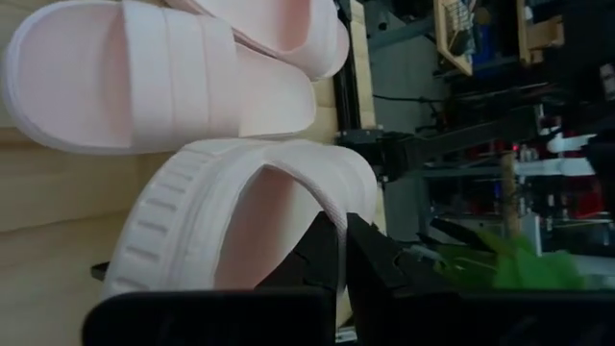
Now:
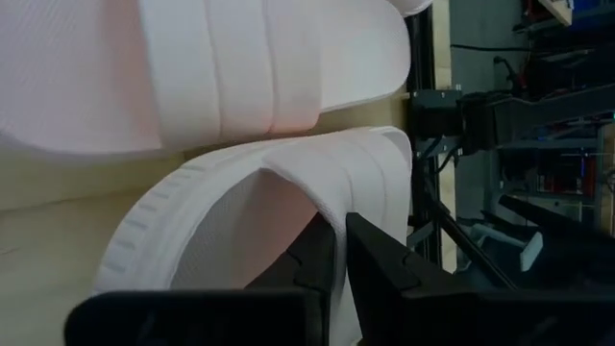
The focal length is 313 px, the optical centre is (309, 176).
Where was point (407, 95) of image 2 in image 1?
[339, 134]
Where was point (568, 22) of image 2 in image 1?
[469, 73]
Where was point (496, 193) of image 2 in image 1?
[428, 217]
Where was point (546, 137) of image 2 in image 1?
[463, 166]
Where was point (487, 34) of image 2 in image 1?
[412, 78]
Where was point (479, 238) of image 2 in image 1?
[417, 258]
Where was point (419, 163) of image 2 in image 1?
hidden
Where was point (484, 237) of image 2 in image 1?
[421, 257]
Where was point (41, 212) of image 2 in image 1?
[48, 230]
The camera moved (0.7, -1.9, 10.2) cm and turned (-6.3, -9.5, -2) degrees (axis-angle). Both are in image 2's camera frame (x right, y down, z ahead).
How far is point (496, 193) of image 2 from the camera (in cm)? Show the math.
In image 1: (428, 217)
Lens distortion: small
Corrected for the turn = (428, 217) rotated by (6.3, 9.5, 2) degrees = (489, 190)
Shift in x = 489 - 496 = -7 px, too small to triangulate
Estimated depth: about 218.5 cm
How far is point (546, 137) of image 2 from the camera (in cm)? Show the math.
In image 1: (463, 166)
Lens distortion: small
Corrected for the turn = (463, 166) rotated by (6.3, 9.5, 2) degrees = (537, 135)
Shift in x = 537 - 546 = -9 px, too small to triangulate
Estimated depth: about 197.2 cm
